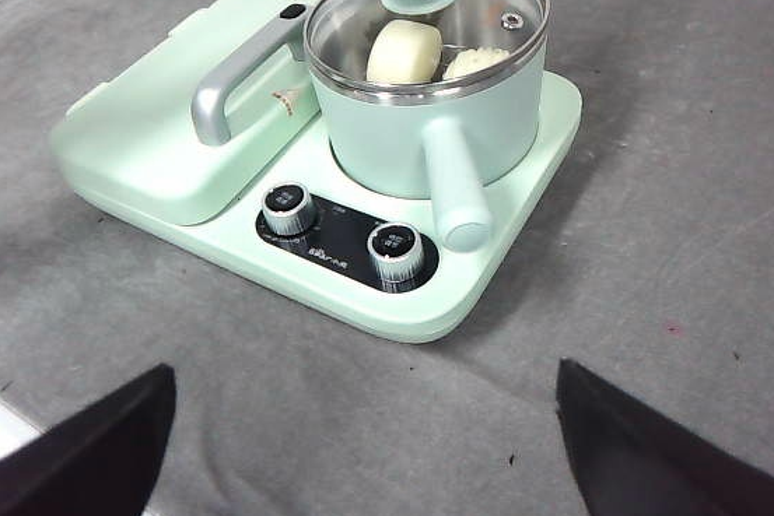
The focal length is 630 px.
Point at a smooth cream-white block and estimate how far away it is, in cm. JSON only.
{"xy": [405, 55], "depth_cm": 42.3}
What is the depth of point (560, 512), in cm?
33.4
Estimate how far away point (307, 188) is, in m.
0.450
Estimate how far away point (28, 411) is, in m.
0.429
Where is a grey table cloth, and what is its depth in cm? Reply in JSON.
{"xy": [333, 446], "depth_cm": 37.8}
